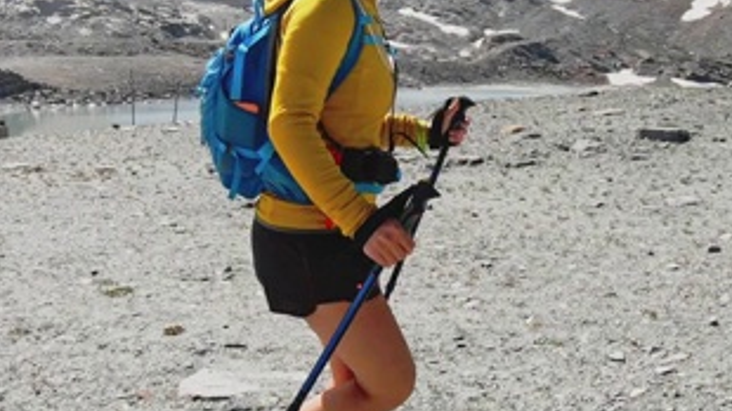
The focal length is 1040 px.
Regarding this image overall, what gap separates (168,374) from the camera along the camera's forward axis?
22.9 ft

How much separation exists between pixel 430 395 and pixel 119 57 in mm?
75877

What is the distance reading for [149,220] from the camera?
42.1 ft

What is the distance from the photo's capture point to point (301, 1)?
369 centimetres

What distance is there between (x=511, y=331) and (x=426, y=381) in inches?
50.5

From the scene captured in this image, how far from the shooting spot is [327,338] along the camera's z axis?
4276 mm

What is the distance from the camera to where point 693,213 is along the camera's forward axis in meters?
11.9

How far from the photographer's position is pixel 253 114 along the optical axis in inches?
151

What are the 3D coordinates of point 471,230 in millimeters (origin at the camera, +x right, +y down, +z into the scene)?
(1177, 273, 11662)

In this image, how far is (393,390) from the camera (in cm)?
420

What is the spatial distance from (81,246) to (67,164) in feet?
21.8

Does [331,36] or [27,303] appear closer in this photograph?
[331,36]

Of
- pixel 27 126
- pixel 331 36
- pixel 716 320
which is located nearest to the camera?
pixel 331 36

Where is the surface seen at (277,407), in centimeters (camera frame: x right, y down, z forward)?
(-52, 119, 633)

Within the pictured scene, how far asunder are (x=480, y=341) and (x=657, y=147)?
9.97m

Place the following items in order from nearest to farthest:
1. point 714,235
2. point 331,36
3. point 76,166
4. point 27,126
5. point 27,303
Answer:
point 331,36 < point 27,303 < point 714,235 < point 76,166 < point 27,126

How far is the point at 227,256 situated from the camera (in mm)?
10676

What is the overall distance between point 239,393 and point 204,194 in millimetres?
8039

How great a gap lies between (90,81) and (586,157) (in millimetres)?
56315

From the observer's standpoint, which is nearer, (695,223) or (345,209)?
(345,209)

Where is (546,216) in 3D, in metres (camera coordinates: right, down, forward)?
(2.12, 0.12, 12.20)

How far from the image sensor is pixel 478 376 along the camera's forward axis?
6753 mm

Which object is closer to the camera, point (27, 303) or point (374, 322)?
point (374, 322)
